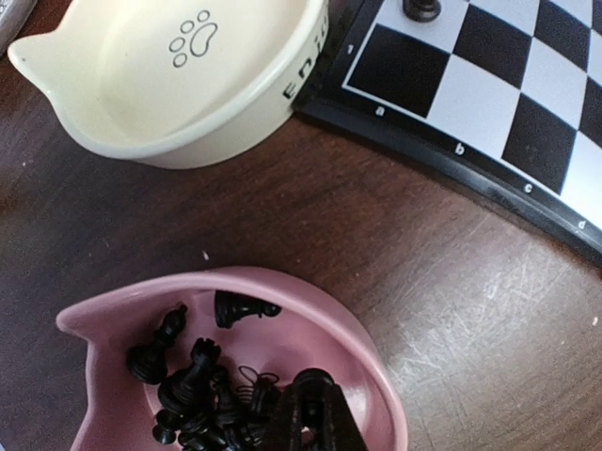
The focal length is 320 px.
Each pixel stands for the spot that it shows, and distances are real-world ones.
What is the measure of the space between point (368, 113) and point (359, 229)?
0.149 ft

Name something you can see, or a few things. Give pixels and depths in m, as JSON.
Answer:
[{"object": "board", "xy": [489, 103], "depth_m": 0.100}, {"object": "pink bowl", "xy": [329, 329], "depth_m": 0.088}]

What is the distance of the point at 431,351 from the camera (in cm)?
12.3

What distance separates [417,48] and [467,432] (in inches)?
6.87

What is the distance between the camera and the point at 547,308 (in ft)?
0.380

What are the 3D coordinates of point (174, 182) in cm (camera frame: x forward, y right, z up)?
(13.3, -6.1, 2.3)

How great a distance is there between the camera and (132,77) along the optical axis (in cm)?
12.3

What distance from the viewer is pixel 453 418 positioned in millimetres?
123

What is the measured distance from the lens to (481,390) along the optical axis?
0.121 meters

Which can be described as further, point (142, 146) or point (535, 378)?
point (535, 378)

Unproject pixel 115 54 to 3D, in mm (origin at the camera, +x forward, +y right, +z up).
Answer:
(123, -100, 93)

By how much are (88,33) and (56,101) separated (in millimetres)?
47

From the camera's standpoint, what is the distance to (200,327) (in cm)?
12.4

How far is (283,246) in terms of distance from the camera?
128 mm

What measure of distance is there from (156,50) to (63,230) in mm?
111

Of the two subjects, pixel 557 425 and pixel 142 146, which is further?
pixel 557 425

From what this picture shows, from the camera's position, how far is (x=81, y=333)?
84 mm
